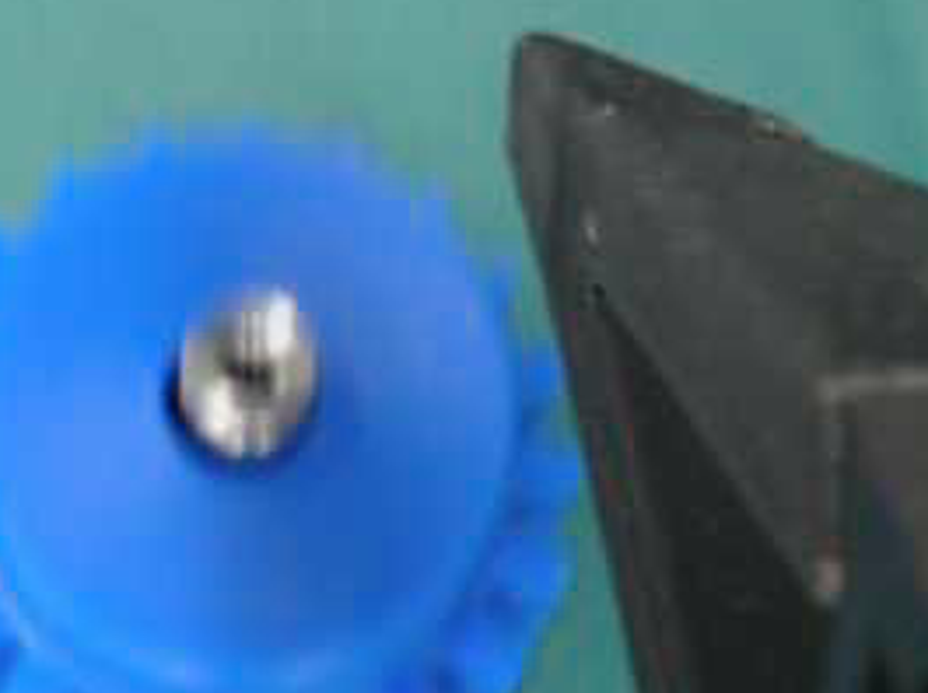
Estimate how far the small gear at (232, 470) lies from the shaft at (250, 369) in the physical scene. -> roughly 9 millimetres
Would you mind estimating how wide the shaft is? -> roughly 12 millimetres
